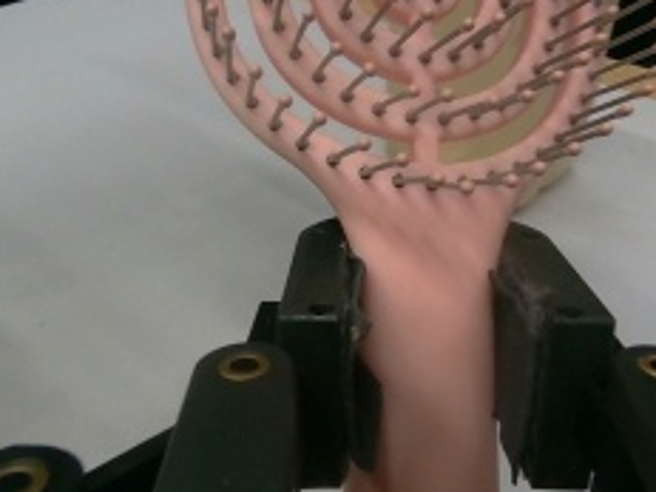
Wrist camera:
Q: I'm trying to tell which is farther from the camera, the spot at (x=461, y=373) or the spot at (x=21, y=118).
A) the spot at (x=21, y=118)
B) the spot at (x=461, y=373)
A: A
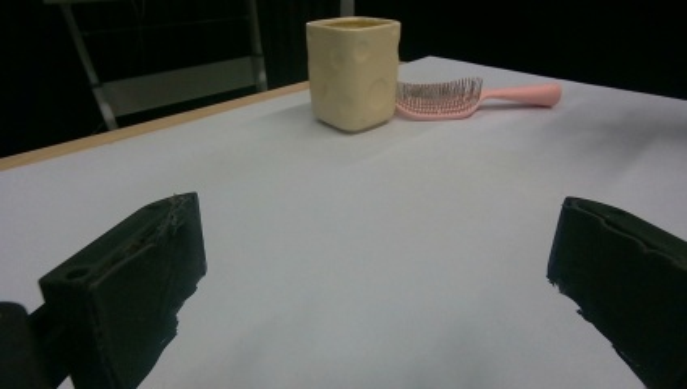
Q: I'm trying to tell which is farther from the camera, the spot at (x=370, y=258) or the pink hairbrush at (x=465, y=98).
A) the pink hairbrush at (x=465, y=98)
B) the spot at (x=370, y=258)
A: A
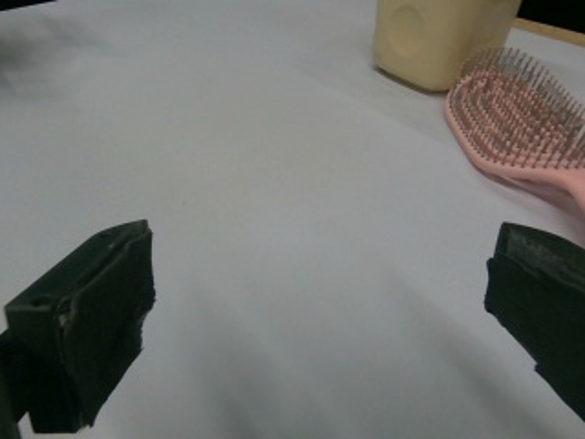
Q: I'm trying to tell which is farther from the camera, the brush at (x=534, y=119) or the spot at (x=196, y=417).
A) the spot at (x=196, y=417)
B) the brush at (x=534, y=119)
A: B
